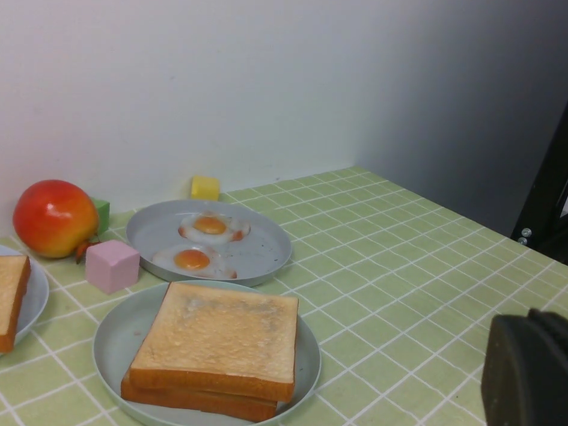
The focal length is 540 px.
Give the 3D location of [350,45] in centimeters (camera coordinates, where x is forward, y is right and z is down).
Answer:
(85.8, 10.6, -26.5)

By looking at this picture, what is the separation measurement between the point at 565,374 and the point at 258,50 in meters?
0.688

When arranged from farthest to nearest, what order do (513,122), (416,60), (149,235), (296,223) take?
(513,122), (416,60), (296,223), (149,235)

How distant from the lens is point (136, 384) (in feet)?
1.273

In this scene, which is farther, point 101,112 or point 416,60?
point 416,60

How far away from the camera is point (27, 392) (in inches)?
15.70

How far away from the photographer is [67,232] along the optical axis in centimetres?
53.3

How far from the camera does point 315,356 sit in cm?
46.8

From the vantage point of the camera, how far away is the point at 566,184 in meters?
0.802

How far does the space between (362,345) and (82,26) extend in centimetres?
41.8

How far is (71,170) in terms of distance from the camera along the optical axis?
2.011 ft

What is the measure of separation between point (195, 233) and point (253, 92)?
22.6cm

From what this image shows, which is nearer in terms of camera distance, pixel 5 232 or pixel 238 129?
pixel 5 232

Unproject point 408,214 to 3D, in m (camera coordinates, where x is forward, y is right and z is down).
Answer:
(0.862, 0.200, 0.002)

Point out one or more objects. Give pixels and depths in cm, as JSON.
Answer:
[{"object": "toast plate", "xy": [33, 296], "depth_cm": 47.9}]

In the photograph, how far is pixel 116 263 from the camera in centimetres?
51.5

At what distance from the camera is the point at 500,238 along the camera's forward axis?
0.839m

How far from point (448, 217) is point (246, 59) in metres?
0.415
